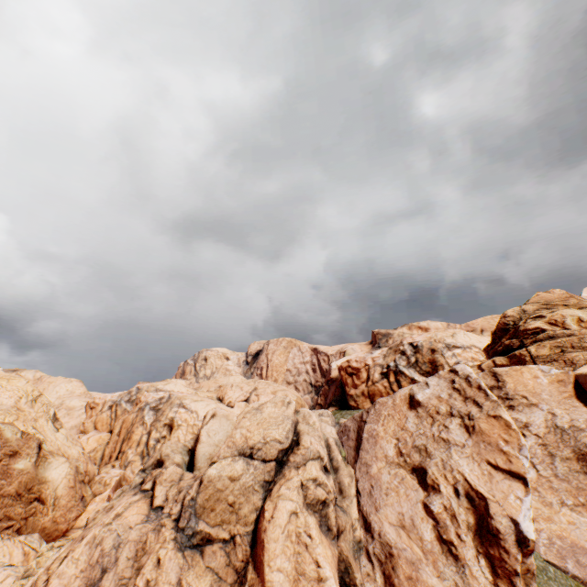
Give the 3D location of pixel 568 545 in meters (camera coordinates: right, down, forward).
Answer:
(7.25, 6.65, 7.75)

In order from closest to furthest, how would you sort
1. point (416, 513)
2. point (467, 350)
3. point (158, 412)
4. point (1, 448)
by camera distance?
1. point (416, 513)
2. point (1, 448)
3. point (158, 412)
4. point (467, 350)

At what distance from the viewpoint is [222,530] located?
879 centimetres

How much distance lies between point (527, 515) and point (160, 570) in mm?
9566

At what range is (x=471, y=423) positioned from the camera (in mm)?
9148

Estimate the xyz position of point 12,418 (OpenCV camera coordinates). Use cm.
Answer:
(-3289, 1465, 3434)

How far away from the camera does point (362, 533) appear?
884 centimetres

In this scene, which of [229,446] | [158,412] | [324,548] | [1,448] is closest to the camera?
[324,548]

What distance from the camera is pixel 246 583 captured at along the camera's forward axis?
24.7 feet

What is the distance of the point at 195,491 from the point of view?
938cm

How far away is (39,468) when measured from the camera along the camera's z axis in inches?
1169

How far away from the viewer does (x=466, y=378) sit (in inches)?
409

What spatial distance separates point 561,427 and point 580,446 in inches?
27.8

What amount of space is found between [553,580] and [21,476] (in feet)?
128

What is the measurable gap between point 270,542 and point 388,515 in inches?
144

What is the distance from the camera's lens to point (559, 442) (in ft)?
31.6

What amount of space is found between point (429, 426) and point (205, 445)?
28.5 feet

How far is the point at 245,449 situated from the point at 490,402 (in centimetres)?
805

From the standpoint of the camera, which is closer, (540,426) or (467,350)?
(540,426)

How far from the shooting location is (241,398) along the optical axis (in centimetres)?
6838

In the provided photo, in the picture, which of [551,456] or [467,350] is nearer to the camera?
[551,456]

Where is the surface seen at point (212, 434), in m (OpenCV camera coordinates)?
(-3.47, 6.03, 12.56)

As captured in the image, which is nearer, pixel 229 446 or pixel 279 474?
pixel 279 474
